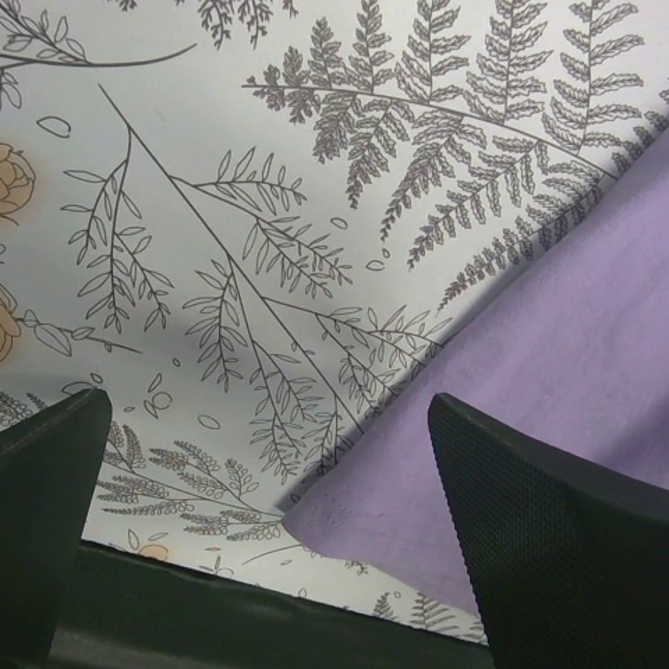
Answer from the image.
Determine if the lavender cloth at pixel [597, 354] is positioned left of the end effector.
nope
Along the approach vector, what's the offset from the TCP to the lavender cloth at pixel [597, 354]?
It's 3.1 cm.
